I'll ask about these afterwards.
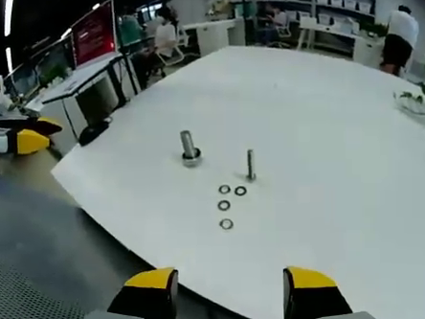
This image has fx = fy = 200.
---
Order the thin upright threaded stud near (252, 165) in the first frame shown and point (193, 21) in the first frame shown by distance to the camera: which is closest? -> The thin upright threaded stud near (252, 165) in the first frame shown is in front.
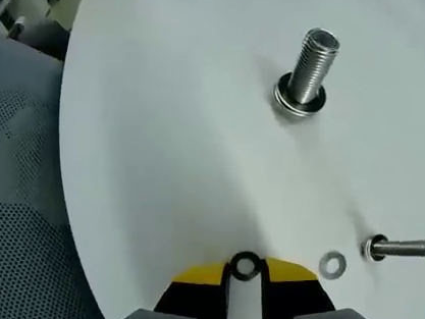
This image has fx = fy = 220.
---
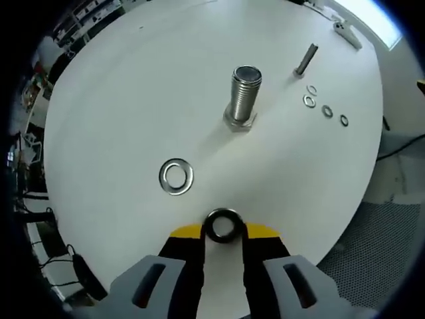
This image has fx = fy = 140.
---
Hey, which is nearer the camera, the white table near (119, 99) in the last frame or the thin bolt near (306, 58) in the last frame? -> The thin bolt, by the look of it.
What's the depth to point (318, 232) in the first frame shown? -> Point (318, 232) in the first frame shown sits about 23.5 centimeters away.
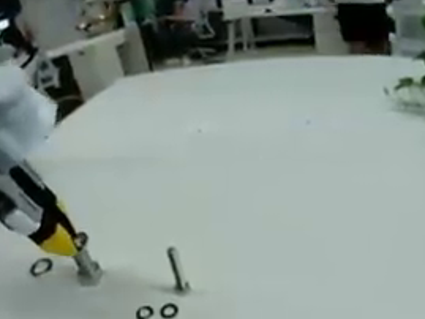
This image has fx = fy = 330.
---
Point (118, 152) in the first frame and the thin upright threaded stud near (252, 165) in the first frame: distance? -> approx 33.2 centimeters
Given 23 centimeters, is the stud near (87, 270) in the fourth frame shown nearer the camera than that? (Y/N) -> N.
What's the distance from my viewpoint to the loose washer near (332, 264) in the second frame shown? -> I'd estimate 11.2 centimeters.
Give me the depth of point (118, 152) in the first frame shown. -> 46.0 centimeters, roughly.
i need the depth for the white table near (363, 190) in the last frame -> It's 43.2 centimeters away.
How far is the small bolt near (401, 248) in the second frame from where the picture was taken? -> That's 7.5 centimeters.
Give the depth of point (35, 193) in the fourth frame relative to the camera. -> 28.3 centimeters from the camera.
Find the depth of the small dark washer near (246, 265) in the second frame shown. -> Estimated at 11.9 centimeters.
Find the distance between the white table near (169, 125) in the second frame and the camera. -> Depth: 15.4 centimeters.
